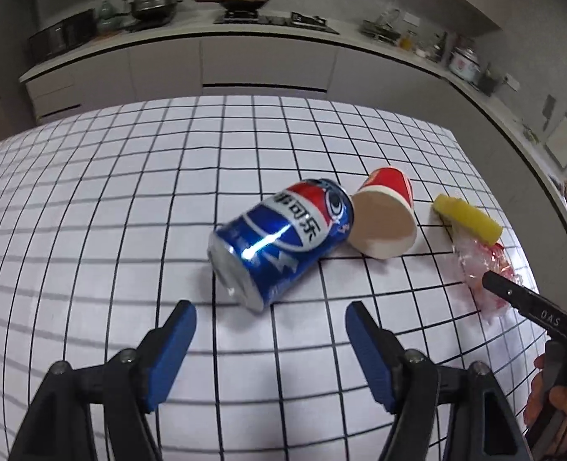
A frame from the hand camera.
3D distance between the point at (479, 183) and the point at (54, 178) (mm): 701
the point at (249, 94) to the point at (458, 92) straight line (mm): 1413
measured depth of the point at (54, 178) (mm): 240
the point at (278, 388) depth (from camera) (mm): 162
depth of the point at (120, 243) (mm): 207
the point at (479, 183) range from camera (mm): 375
the point at (249, 94) distance to camera (mm): 1399
